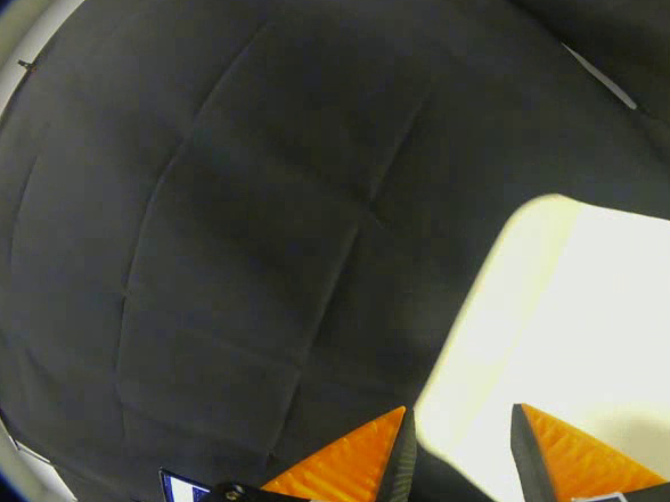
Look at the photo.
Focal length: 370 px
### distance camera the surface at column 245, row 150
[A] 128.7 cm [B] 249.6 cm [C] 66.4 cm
[C]

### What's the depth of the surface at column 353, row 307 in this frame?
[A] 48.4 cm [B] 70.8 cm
[B]

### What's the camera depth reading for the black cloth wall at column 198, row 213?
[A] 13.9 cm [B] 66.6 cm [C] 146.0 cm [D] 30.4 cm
[B]

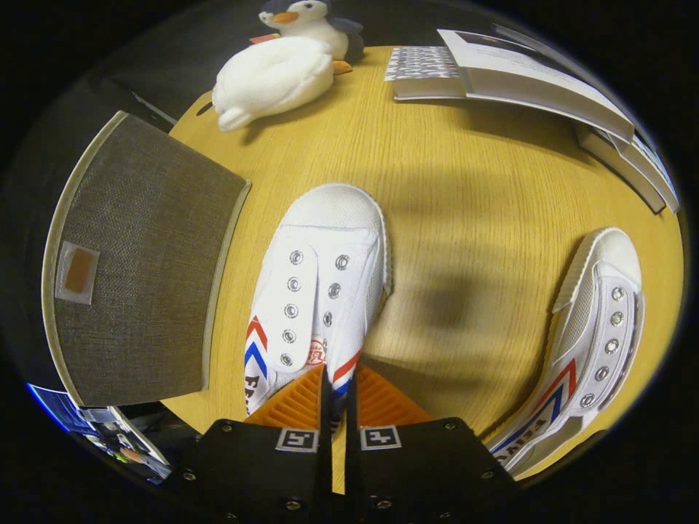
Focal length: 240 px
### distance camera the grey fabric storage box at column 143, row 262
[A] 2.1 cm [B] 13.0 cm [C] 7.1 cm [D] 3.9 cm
[B]

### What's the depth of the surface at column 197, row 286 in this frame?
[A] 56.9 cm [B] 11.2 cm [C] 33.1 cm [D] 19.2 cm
[D]

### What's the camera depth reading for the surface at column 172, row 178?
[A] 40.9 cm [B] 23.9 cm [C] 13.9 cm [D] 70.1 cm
[C]

